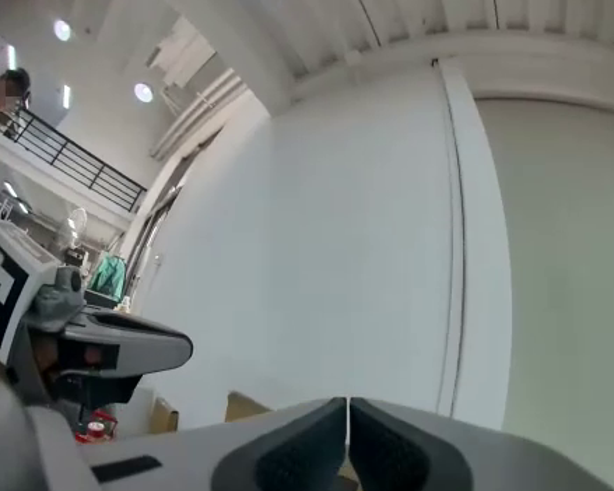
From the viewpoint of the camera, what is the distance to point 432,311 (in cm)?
37.6

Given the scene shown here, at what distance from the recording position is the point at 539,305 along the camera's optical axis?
0.359 metres

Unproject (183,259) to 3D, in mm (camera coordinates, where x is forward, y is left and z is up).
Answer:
(1223, 739, -60)

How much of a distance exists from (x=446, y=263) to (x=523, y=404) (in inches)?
17.86

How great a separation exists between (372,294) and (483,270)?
25.4 centimetres

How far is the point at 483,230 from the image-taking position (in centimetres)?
37.3

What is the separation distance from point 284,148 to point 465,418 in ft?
4.287

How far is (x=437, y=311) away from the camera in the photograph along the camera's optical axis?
1.217 feet

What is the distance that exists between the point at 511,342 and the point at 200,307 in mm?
1050

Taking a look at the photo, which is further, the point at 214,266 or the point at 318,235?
the point at 214,266

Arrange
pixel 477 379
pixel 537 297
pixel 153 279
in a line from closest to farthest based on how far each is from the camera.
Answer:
1. pixel 477 379
2. pixel 537 297
3. pixel 153 279

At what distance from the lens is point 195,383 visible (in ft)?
2.227

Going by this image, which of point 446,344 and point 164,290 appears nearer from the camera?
point 446,344

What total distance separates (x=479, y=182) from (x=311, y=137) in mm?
841

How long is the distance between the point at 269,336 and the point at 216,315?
0.314 metres

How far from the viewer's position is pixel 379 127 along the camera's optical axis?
816 millimetres

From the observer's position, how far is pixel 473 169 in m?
0.460

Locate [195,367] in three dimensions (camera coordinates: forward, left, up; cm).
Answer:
(72.0, 46.4, -45.4)

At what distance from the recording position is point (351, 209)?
655mm

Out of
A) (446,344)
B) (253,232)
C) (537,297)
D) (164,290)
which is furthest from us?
(164,290)

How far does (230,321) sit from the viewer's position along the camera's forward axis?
71.6 cm

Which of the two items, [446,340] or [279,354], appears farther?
[279,354]

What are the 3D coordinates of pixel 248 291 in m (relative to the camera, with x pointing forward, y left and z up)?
(0.733, 0.210, -0.157)
